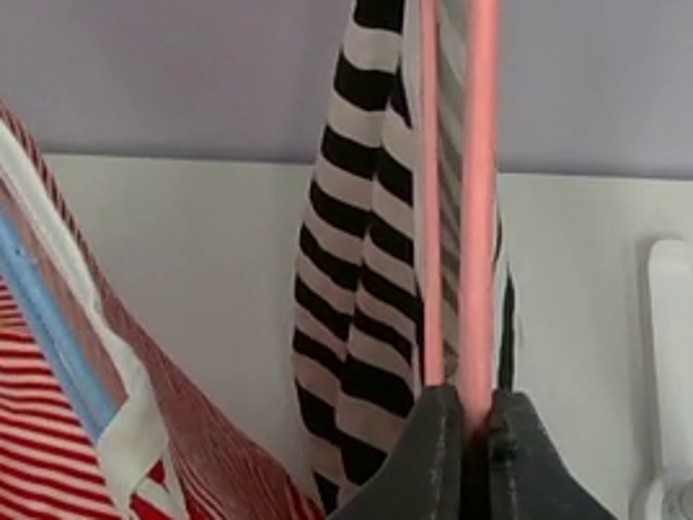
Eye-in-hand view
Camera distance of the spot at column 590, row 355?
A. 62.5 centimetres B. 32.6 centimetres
A. 62.5 centimetres
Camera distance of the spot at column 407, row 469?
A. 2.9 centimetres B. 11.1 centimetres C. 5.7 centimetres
B. 11.1 centimetres
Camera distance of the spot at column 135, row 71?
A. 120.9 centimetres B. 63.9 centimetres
B. 63.9 centimetres
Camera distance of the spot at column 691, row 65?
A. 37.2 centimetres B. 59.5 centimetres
B. 59.5 centimetres
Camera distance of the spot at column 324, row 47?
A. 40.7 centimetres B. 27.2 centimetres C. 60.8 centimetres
C. 60.8 centimetres
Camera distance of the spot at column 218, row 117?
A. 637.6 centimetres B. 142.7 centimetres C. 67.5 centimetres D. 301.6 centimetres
C. 67.5 centimetres
